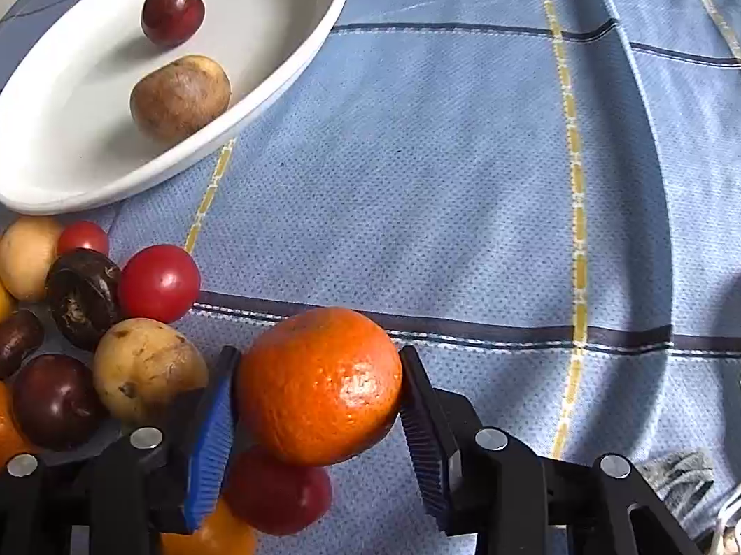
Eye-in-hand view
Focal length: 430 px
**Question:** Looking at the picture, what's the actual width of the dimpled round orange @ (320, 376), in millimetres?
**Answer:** 41 mm.

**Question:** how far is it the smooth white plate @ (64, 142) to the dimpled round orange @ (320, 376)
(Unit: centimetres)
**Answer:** 22.9 cm.

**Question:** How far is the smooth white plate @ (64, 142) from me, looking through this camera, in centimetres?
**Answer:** 22.8 cm.

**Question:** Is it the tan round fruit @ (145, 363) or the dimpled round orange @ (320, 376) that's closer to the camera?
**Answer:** The dimpled round orange.

